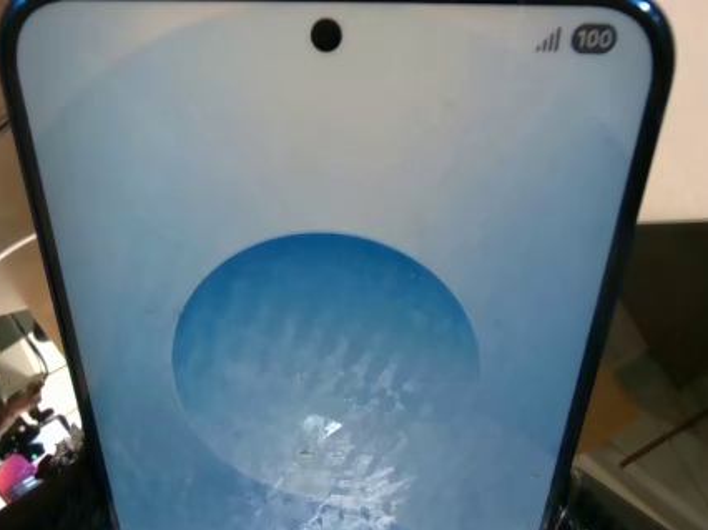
1. Find: distance between gripper tips and the phone seen at column 336, row 176.
1: 20 millimetres
2: 56 millimetres
3: 34 millimetres
2
